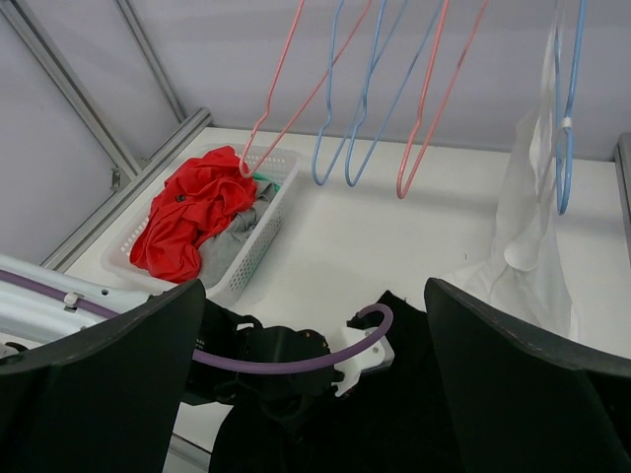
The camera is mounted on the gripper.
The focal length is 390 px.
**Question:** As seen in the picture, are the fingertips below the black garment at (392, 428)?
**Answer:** No.

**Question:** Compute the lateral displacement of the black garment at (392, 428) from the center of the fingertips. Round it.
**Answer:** Approximately 10 cm to the right.

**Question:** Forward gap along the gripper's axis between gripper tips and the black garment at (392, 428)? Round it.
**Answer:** About 4 cm, forward only.

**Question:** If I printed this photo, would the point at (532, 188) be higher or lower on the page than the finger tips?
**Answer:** In the photo, the point at (532, 188) appears higher than the finger tips.

